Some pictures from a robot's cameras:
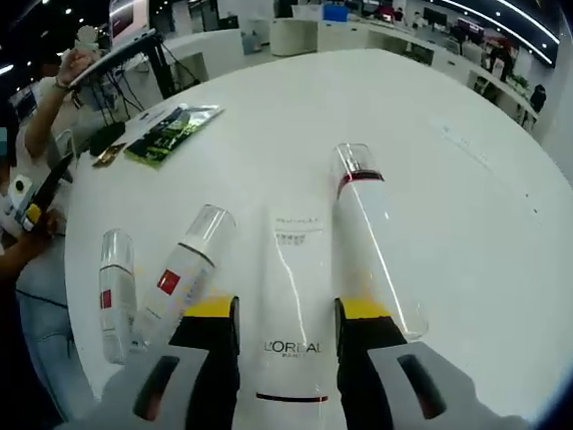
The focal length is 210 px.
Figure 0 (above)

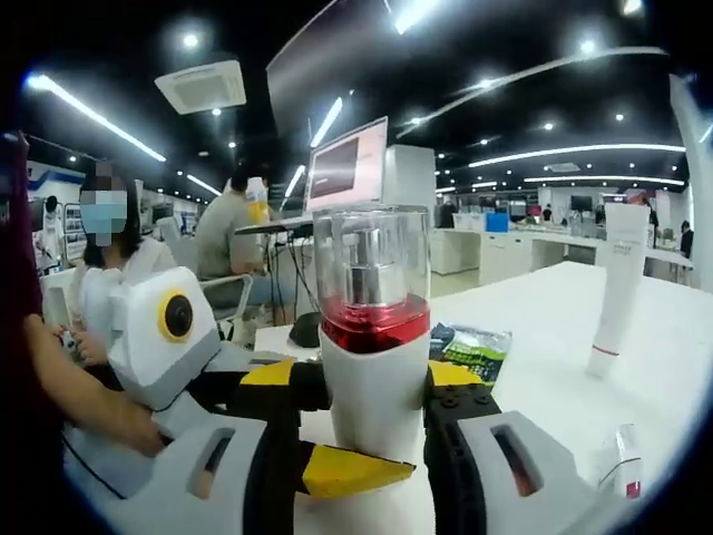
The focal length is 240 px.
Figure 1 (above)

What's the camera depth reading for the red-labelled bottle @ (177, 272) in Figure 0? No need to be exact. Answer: about 5 inches
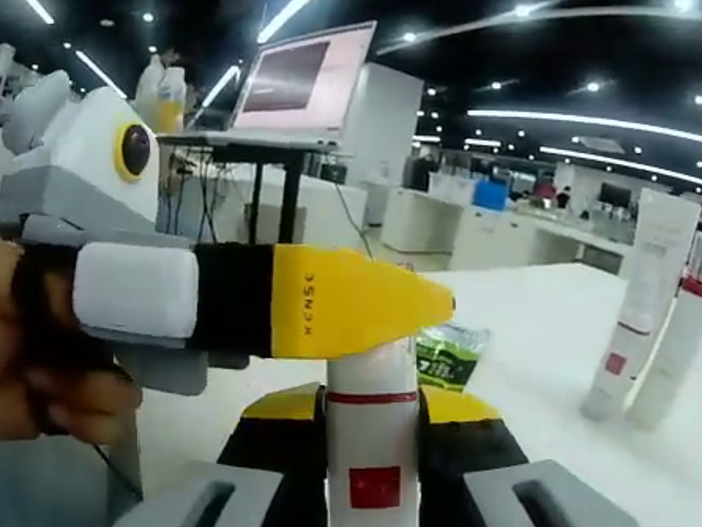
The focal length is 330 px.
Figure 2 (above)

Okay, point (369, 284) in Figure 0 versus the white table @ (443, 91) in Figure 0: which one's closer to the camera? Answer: point (369, 284) in Figure 0
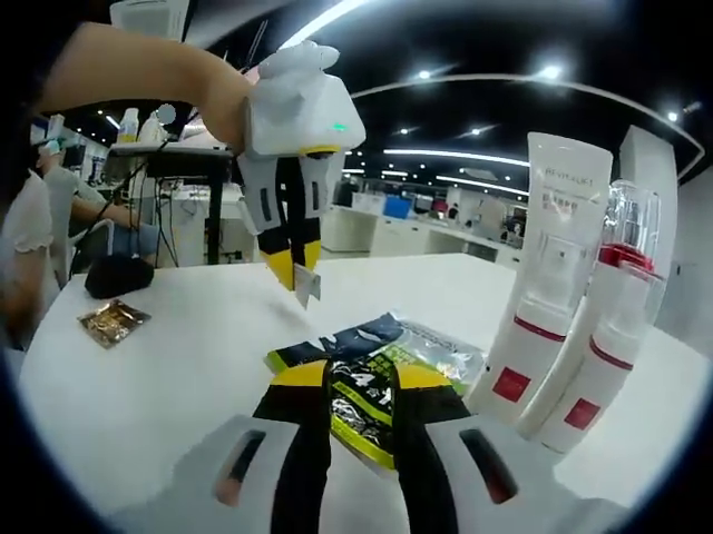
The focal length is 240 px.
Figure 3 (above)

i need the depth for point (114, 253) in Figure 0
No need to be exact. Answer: about 6 inches
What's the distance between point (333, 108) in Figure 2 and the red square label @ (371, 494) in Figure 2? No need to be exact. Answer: about 22 inches
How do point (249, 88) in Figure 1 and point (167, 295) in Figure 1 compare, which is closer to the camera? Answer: point (167, 295) in Figure 1
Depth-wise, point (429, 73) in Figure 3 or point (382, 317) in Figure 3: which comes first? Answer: point (382, 317) in Figure 3
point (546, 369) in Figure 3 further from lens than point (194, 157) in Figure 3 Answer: no
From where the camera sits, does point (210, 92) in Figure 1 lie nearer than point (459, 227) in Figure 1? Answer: yes
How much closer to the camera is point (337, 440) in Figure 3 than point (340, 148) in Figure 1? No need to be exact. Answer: 21 inches
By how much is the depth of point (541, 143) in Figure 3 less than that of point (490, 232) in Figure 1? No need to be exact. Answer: 98 inches
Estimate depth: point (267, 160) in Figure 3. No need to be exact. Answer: about 6 inches
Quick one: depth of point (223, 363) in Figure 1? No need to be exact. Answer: about 5 inches
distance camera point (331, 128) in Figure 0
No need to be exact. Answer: about 10 inches
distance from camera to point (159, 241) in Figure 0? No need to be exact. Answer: about 7 inches
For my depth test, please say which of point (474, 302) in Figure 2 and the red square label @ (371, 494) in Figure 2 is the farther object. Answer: point (474, 302) in Figure 2
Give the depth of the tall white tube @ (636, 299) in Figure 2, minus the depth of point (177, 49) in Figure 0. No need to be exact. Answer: -39 inches
